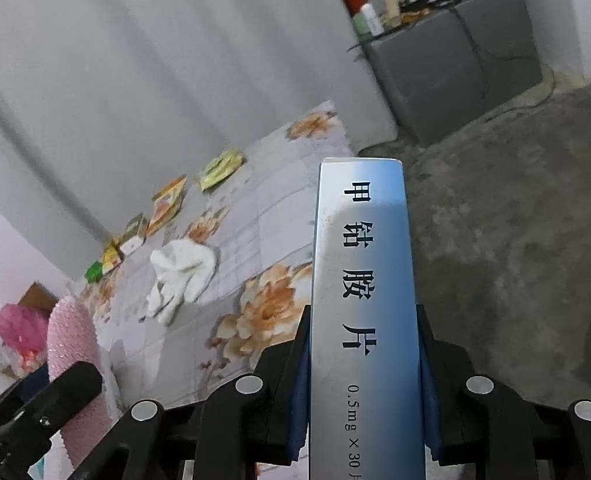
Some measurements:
Operator: camera to point <76, 192> distance pls
Robot: approximately 122.7 cm
Operator: depth of point <428, 159>
Robot: approximately 104.1 cm
Operator: For my depth test, please say which of point <519, 209> and point <363, 24> is the farther object.
Robot: point <363, 24>
Operator: Given 47 cm, is point <267, 42> nearer the camera than that?
Robot: no
Operator: Camera-to-point <71, 316> range?
Robot: approximately 15.3 cm
Operator: how far away is point <170, 38> from the camera in this shot
Robot: approximately 94.4 cm
